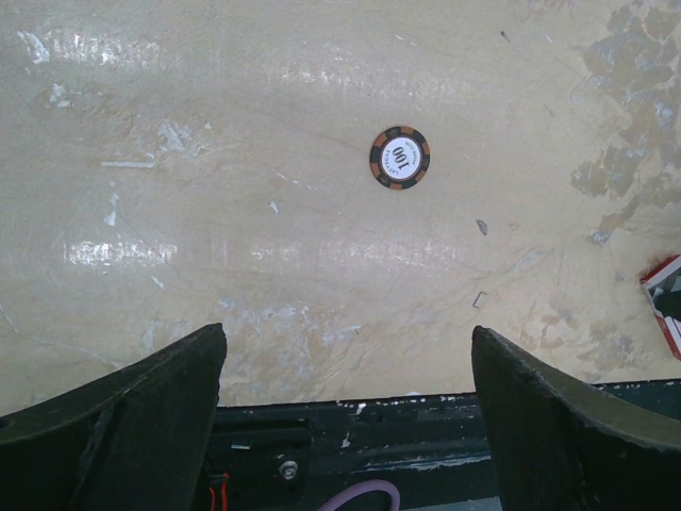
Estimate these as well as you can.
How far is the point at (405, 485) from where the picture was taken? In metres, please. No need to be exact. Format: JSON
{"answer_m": 0.38}
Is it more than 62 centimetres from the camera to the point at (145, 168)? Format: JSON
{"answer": false}
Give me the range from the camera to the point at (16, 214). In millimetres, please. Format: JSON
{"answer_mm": 252}
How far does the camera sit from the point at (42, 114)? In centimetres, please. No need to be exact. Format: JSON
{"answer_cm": 24}
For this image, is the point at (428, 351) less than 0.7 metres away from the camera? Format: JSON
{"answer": true}
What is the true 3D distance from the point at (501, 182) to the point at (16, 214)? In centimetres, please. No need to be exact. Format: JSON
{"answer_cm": 29}
